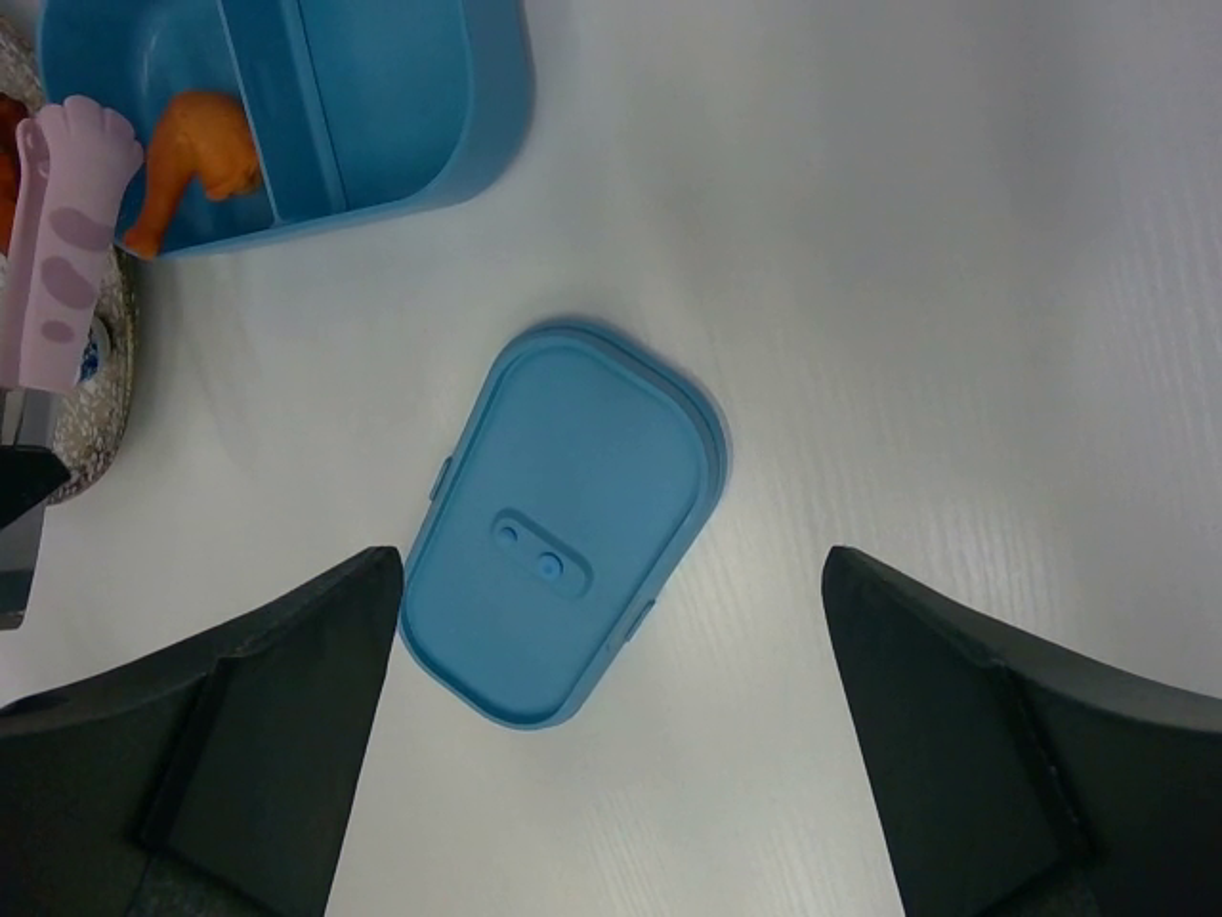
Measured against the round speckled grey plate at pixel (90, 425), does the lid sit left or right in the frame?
Right
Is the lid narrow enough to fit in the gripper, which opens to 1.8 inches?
No
